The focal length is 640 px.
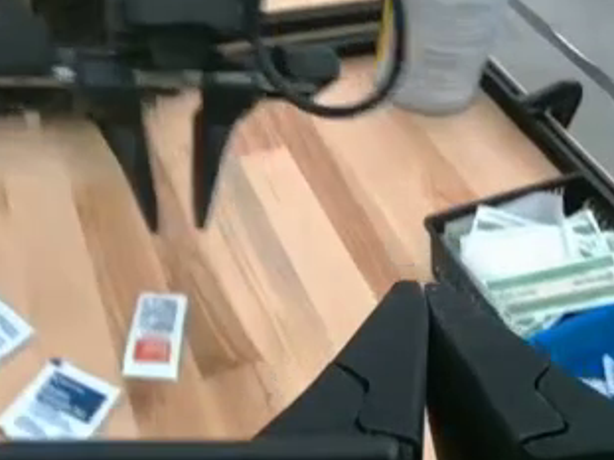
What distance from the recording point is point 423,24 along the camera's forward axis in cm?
54.8

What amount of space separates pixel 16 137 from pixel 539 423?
54.6 centimetres

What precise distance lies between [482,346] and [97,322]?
0.386m

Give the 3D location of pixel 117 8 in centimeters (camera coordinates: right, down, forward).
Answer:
(-8.6, -10.1, 29.5)

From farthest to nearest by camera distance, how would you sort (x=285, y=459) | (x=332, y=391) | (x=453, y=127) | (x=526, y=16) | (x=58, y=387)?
(x=526, y=16), (x=453, y=127), (x=58, y=387), (x=332, y=391), (x=285, y=459)

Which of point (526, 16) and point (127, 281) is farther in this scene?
point (526, 16)

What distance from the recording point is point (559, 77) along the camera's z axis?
2224 mm

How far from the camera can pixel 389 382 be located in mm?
71

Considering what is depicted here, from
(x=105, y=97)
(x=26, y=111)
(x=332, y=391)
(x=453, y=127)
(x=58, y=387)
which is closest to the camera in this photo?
(x=332, y=391)

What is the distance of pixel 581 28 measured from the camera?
2.487m

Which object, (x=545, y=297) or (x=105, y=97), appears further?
(x=545, y=297)

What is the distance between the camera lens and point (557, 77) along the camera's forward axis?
7.297 ft

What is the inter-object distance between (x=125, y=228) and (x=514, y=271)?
27.9 cm

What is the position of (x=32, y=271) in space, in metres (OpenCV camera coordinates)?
(-0.183, 0.027, 0.450)

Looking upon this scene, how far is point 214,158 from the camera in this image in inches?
13.44

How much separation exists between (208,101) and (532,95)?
39.0 cm

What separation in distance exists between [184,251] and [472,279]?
0.673 feet

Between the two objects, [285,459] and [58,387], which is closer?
[285,459]

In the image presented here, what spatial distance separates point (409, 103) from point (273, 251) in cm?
22.1

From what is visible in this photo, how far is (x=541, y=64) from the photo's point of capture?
7.491ft

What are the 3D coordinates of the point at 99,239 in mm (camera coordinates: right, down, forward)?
(-147, 6, 474)

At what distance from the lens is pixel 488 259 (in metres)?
0.434

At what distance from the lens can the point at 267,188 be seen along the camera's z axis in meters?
0.525
